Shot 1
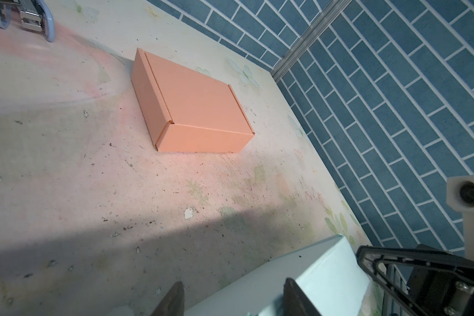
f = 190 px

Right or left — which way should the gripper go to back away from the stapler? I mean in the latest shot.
right
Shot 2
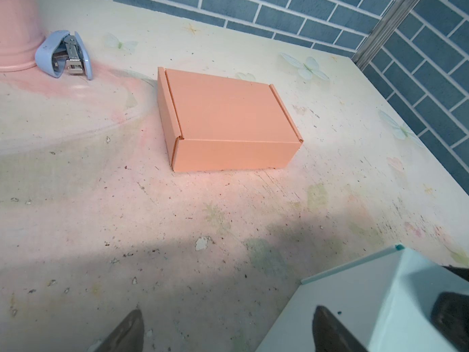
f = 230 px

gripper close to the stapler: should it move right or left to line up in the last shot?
left
